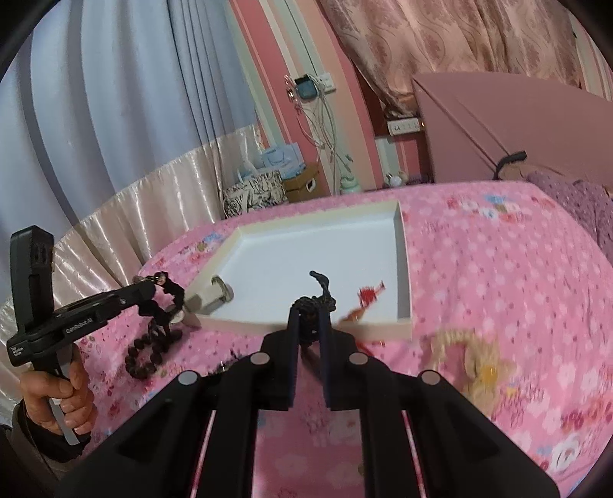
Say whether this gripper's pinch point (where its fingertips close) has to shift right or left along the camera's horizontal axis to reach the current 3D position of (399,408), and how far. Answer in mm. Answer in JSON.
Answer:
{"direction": "right", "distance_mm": 24}

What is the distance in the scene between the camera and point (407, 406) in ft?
0.194

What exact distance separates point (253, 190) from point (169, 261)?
16.73 inches

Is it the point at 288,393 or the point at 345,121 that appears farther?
the point at 345,121

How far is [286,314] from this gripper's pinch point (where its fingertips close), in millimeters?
165

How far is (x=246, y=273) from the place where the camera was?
39.4 centimetres

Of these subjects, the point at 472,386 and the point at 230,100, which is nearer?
the point at 472,386

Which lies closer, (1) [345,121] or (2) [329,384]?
(2) [329,384]

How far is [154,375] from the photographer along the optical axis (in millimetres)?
252

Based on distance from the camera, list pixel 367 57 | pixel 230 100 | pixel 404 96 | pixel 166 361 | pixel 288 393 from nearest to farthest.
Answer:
pixel 288 393, pixel 166 361, pixel 367 57, pixel 404 96, pixel 230 100

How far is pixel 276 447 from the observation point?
0.150m

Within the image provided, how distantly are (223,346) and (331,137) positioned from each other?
103.2 centimetres

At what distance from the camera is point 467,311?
7.66 inches

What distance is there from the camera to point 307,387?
0.643 ft

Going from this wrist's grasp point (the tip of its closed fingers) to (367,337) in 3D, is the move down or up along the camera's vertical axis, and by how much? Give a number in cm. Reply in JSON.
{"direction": "down", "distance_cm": 4.6}

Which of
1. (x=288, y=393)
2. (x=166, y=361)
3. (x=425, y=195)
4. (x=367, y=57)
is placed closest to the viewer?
(x=288, y=393)

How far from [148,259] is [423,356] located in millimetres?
769

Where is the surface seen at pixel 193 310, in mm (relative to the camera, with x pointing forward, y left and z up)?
(309, 167, -86)

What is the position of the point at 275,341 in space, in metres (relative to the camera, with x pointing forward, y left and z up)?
(0.090, 0.013, -0.036)

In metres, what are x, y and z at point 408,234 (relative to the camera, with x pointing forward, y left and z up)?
(0.333, -0.153, 0.026)

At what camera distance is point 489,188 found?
0.354m

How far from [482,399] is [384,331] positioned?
0.113m

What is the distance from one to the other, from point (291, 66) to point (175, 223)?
2.833ft

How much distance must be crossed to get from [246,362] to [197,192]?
772 mm

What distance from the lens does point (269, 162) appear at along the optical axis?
3.649 ft

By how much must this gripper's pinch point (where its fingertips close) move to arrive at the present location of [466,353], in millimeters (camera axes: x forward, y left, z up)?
(9, -121, -41)

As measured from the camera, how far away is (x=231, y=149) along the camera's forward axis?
958mm
